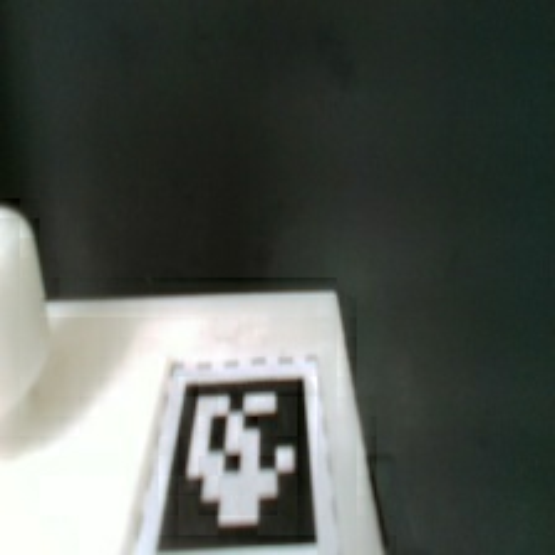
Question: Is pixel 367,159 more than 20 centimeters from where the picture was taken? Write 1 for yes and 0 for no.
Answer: 0

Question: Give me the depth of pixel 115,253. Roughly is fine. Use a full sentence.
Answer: As far as I can tell, pixel 115,253 is 13 centimeters from the camera.

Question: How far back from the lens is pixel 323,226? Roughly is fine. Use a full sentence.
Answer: The picture puts pixel 323,226 at a depth of 13 centimeters.

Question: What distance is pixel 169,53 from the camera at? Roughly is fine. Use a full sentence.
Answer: The depth of pixel 169,53 is 12 centimeters.

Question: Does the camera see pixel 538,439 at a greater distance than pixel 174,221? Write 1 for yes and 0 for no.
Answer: 1

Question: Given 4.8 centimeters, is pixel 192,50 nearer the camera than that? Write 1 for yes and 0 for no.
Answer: 0

